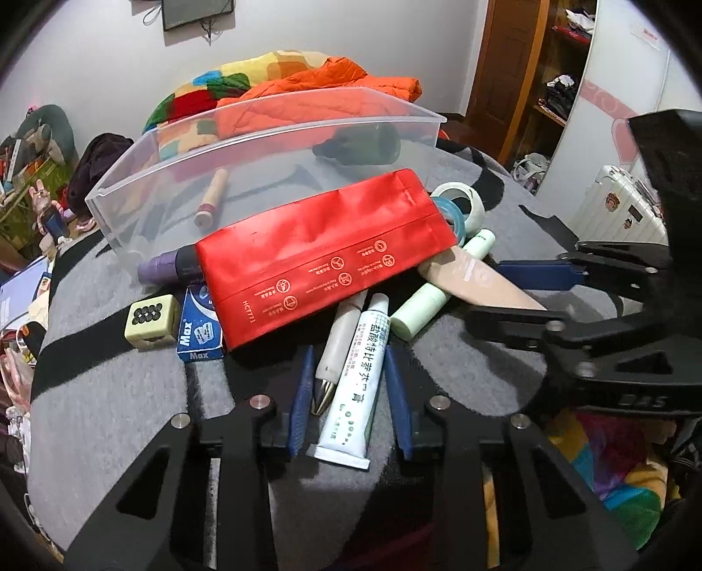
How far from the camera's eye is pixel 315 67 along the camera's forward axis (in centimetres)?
69.6

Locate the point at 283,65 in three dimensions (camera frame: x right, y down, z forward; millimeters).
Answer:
(-221, -711, 647)

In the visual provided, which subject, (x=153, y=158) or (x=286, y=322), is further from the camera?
(x=153, y=158)

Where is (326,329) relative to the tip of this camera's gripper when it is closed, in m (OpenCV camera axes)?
(-0.012, -0.011, 0.007)

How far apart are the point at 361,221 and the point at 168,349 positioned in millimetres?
128

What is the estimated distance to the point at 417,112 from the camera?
0.19 metres

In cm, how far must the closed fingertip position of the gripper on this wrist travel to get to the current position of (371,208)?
7.3

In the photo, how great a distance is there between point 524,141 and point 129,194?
67.26 inches

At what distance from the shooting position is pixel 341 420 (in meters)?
0.10

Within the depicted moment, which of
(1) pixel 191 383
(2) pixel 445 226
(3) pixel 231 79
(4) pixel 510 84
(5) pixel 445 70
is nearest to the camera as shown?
(1) pixel 191 383

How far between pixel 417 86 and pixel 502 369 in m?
0.64

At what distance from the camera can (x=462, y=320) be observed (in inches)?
5.57

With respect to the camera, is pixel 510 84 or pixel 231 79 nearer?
pixel 231 79

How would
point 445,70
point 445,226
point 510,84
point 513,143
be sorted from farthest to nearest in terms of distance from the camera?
point 445,70, point 510,84, point 513,143, point 445,226

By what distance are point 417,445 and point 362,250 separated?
8.8cm

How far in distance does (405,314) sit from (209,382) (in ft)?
0.34

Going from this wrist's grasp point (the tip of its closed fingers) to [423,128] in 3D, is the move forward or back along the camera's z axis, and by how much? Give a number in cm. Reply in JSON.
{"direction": "forward", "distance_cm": 3.5}

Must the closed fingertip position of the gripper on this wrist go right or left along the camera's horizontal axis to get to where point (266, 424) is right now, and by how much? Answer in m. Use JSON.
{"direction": "left", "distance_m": 0.025}

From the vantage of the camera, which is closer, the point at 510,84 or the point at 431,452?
the point at 431,452

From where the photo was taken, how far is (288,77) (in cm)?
49.1

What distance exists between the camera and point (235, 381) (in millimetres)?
116

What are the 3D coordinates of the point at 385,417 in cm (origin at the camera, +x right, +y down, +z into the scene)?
(1.5, 5.9, 10.8)

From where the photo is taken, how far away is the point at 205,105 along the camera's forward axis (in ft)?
1.88

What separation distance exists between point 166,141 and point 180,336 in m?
0.24

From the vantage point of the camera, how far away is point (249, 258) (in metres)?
0.12

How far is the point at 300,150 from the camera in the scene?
151mm

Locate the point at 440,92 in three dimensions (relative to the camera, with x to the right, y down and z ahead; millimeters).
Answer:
(765, -1640, 1799)
